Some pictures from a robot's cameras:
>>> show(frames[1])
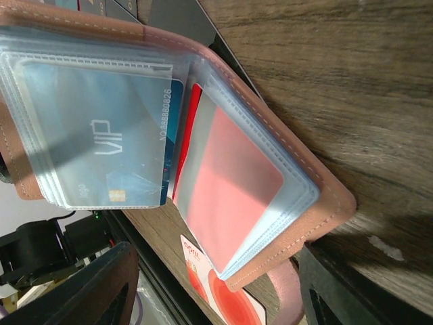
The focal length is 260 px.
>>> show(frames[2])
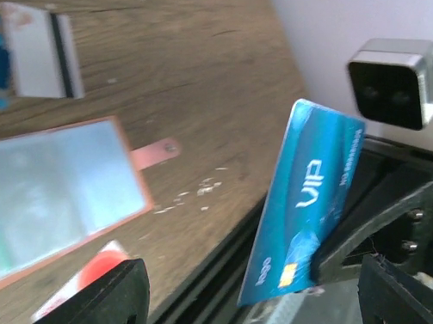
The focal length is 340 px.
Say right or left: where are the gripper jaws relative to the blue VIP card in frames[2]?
left
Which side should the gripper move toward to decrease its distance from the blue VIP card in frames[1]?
left
